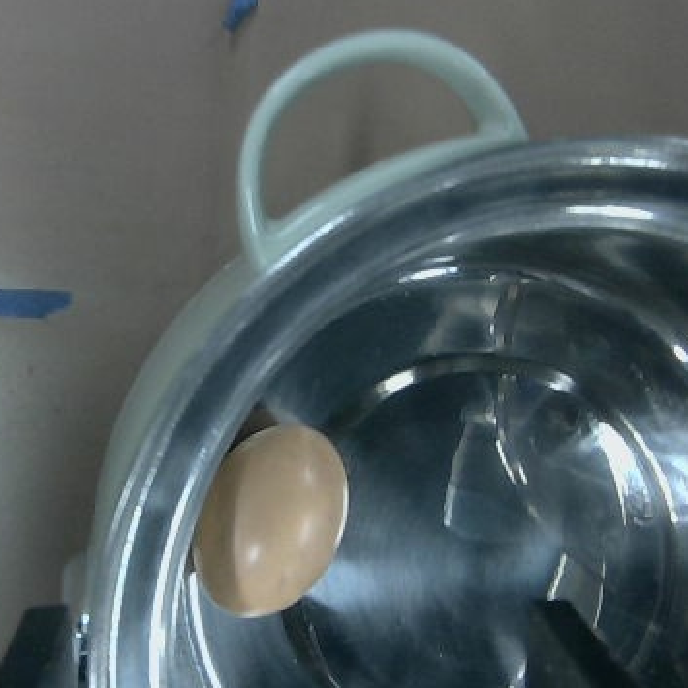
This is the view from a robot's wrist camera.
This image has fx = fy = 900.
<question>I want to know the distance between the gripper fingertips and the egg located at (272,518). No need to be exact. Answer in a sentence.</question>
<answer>Distance from the claw tips to the egg located at (272,518) is estimated at 10 centimeters.</answer>
